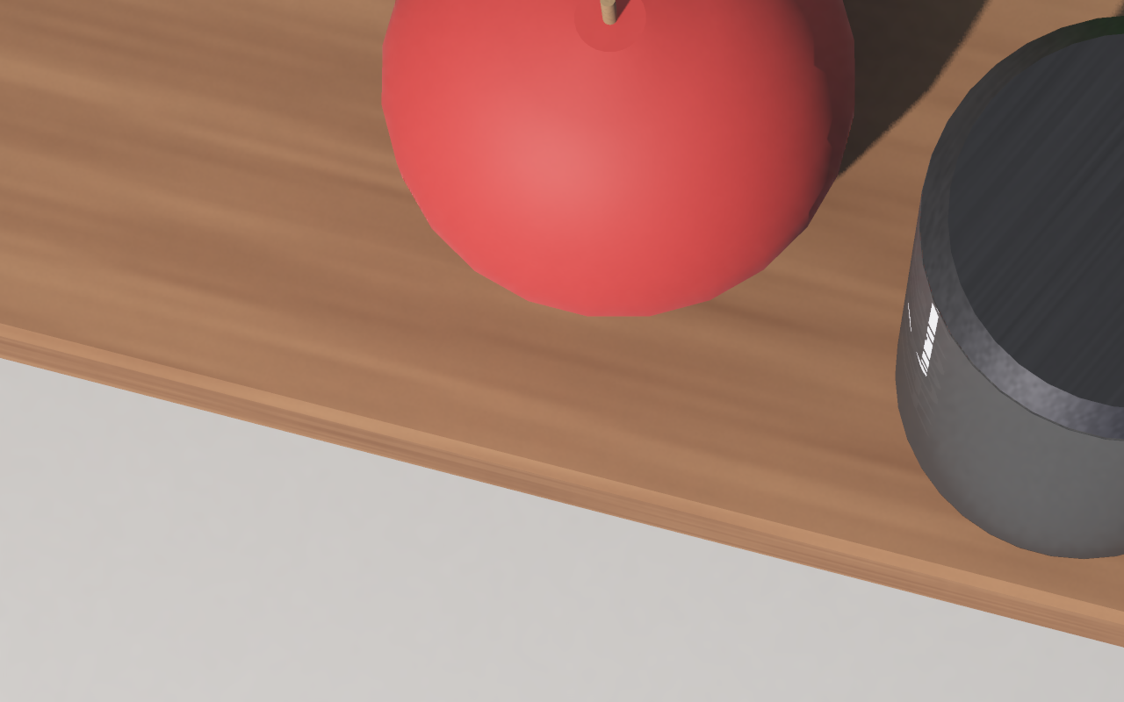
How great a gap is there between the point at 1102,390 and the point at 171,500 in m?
0.976

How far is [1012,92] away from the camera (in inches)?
23.00

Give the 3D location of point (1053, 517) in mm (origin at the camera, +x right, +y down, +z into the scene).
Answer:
(82, 28, 650)

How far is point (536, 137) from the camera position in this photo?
2.099ft

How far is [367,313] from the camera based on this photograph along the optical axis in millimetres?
708

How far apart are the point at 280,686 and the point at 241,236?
807 mm

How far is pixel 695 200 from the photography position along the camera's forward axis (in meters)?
0.643

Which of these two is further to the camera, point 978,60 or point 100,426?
point 100,426

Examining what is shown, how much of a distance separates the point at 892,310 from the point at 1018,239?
124 millimetres

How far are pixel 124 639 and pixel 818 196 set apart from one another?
883 millimetres

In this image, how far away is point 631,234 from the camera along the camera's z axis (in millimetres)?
645

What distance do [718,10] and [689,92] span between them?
1.5 centimetres

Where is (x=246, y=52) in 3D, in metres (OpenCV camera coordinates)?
(-0.059, -0.055, 0.719)

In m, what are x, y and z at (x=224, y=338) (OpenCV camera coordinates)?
(-0.062, -0.002, 0.708)

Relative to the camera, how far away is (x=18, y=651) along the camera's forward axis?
1.511 meters

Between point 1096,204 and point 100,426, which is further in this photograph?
point 100,426

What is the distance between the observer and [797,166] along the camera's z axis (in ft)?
2.139

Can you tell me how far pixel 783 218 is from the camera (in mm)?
658

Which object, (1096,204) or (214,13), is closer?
(1096,204)

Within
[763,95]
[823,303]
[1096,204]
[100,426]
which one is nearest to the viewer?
[1096,204]

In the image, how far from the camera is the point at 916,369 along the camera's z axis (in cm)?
64.0

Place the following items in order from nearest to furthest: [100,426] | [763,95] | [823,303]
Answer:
[763,95]
[823,303]
[100,426]
